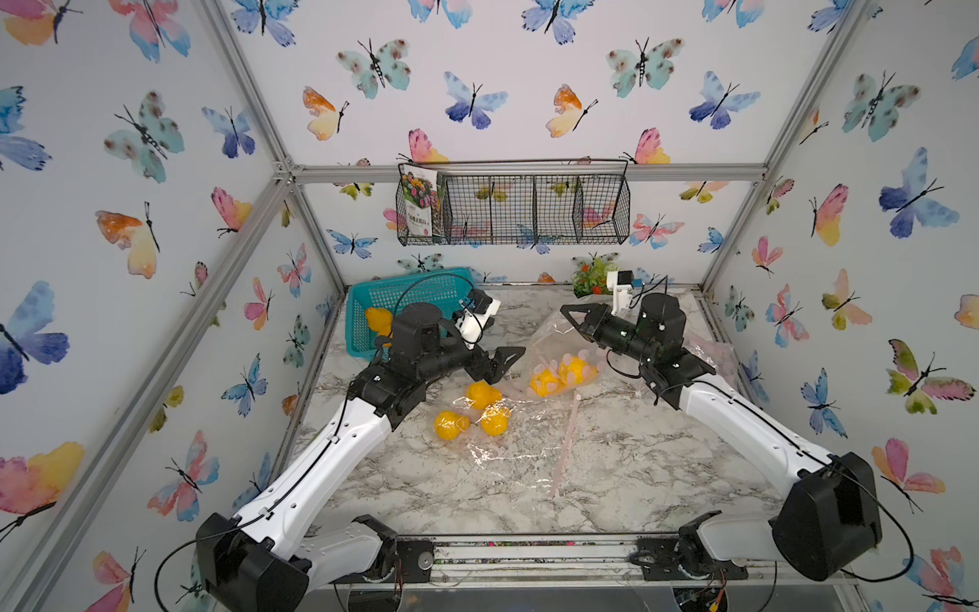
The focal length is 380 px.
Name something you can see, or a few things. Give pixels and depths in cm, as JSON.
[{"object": "seed packet in basket", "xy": [419, 194], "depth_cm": 90.8}]
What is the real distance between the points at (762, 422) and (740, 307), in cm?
72.7
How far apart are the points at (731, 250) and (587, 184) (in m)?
0.51
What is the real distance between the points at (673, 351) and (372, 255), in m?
0.91
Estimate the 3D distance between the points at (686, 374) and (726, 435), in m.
0.10
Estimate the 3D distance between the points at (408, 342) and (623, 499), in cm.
61.2
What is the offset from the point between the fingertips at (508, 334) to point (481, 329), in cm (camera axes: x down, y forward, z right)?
-1.0, 1.5, -5.0
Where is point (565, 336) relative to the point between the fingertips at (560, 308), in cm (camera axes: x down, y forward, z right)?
5.6, 1.9, 1.2
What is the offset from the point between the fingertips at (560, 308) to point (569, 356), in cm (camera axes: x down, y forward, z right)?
10.0, 5.8, 2.7
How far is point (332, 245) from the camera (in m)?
1.14
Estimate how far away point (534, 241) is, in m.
1.16
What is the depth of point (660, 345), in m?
0.60
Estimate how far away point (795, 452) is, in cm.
45.2
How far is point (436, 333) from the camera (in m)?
0.55
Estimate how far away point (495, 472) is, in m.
0.87
